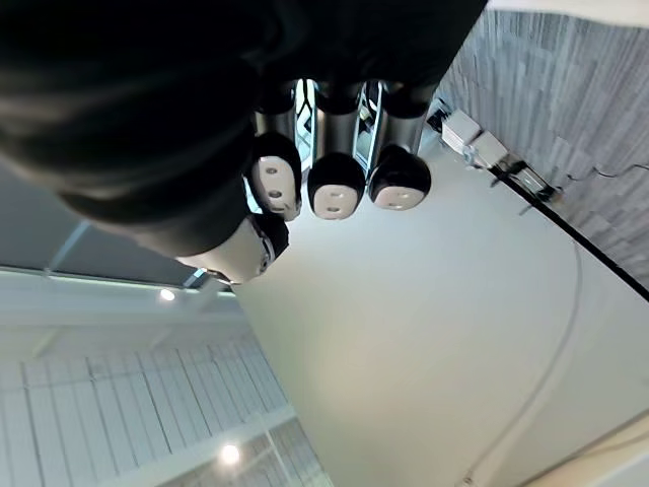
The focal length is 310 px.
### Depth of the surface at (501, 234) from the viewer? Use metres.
1.727 metres

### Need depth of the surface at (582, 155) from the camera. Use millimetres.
1248 millimetres

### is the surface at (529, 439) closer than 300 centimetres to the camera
Yes

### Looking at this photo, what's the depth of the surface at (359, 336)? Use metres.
1.874 metres

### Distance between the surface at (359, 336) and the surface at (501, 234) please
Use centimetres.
100.1 centimetres

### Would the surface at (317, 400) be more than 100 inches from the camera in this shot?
No

